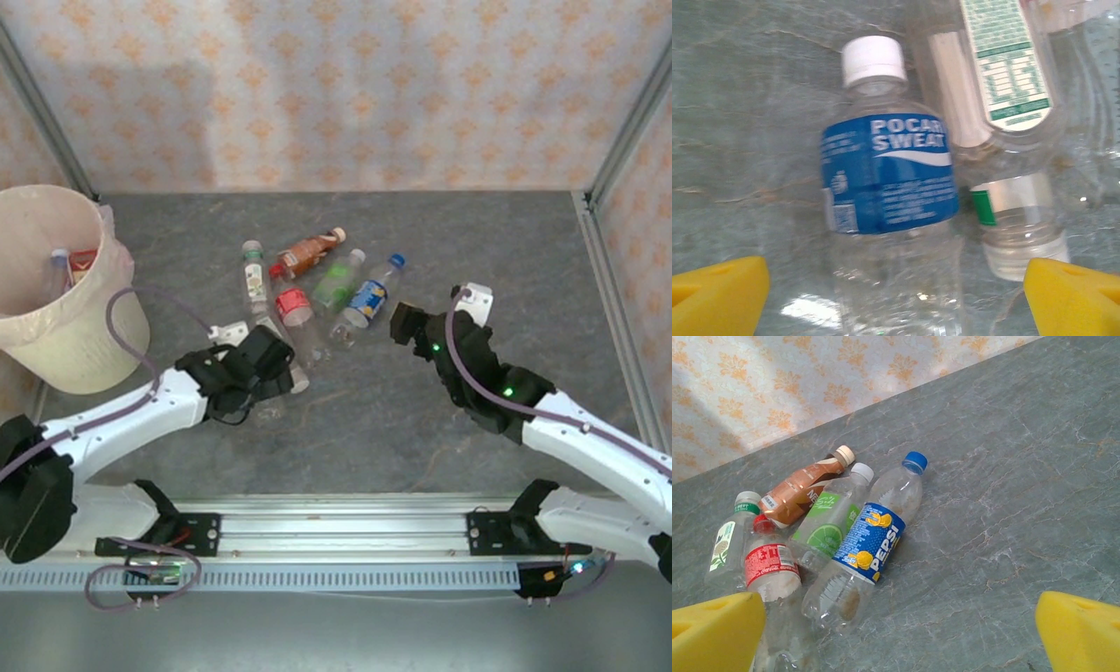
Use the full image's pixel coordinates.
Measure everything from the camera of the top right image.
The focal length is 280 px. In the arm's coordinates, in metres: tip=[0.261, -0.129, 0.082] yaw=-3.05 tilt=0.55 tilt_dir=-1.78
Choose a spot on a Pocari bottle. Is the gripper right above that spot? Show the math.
Pocari bottle: at (890, 210)
Spot straight below the gripper: (876, 234)
Offset right in the picture ~ 0.000 m
Offset up in the picture ~ 0.020 m
Picture right, in the arm's axes = (cos(yaw), sin(yaw)) = (cos(-3.05), sin(-3.05)) = (-0.996, -0.091)
Picture up, in the arm's axes = (-sin(yaw), cos(yaw)) = (0.091, -0.996)
Move = offset right * picture right + offset up * picture up = 0.000 * (-0.996, -0.091) + 0.020 * (0.091, -0.996) = (0.002, -0.020) m
Target = tip + move = (0.261, -0.129) + (0.002, -0.020) = (0.263, -0.149) m
Distance to move = sqrt(0.002**2 + (-0.020)**2) = 0.02010 m
Lined up (within 0.02 m)? 0.02010 >= 0.02, so no
